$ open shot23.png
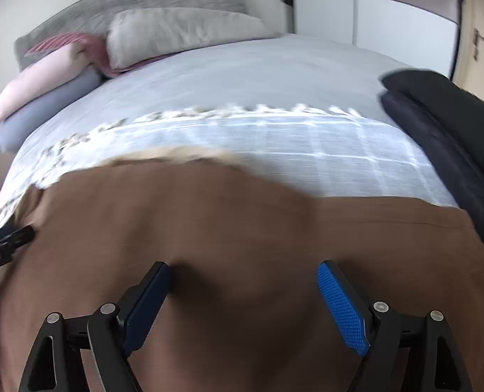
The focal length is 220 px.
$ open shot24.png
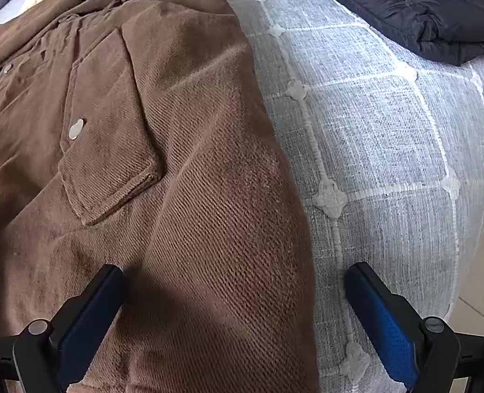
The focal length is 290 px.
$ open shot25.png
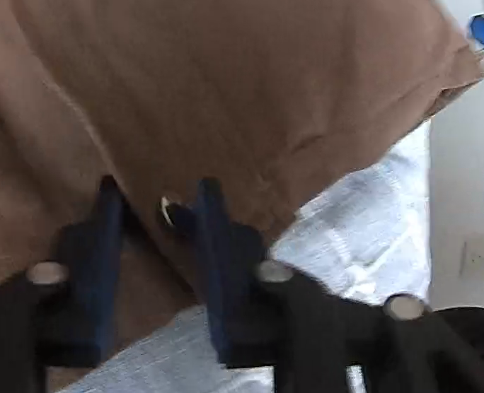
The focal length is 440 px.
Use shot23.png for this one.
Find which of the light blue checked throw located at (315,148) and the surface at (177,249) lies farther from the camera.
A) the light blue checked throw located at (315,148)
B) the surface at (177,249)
A)

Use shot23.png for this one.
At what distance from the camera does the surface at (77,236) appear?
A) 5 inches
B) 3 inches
A)

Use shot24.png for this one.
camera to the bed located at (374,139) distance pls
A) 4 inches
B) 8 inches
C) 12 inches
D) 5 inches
D)

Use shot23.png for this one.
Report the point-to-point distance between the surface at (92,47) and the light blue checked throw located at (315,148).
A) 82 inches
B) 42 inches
B)

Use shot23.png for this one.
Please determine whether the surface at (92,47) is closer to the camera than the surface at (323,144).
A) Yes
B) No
B)

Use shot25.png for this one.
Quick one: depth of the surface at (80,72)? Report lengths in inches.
5 inches

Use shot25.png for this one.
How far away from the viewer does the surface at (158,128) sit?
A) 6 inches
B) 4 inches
A)

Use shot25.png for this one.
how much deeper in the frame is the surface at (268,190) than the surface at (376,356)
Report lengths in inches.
4 inches

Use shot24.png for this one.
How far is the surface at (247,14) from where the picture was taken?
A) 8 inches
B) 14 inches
A)

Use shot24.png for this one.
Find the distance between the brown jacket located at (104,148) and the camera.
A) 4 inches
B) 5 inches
B)

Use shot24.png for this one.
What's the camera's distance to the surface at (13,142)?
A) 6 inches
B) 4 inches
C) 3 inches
A)

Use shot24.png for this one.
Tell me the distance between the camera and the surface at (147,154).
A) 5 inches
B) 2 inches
A)

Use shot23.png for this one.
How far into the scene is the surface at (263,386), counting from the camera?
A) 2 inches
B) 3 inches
B)

